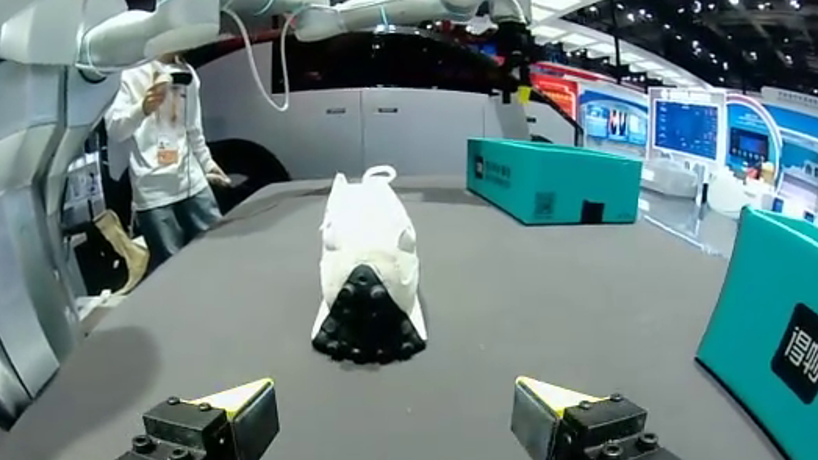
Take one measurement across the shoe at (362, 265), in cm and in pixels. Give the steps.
Physical size ≈ 7.1 cm
Edges: (319, 265), (418, 265)
Size in the image = 418 − 319 = 99 px
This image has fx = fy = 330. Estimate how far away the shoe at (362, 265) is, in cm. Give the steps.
Depth = focal length × physical size ÷ size in the image = 330 × 7.1 ÷ 99 = 23.7 cm
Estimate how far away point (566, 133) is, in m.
2.725
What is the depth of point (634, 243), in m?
0.475
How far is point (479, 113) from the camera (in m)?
2.581
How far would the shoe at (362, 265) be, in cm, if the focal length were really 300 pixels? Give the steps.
Depth = focal length × physical size ÷ size in the image = 300 × 7.1 ÷ 99 = 21.5 cm
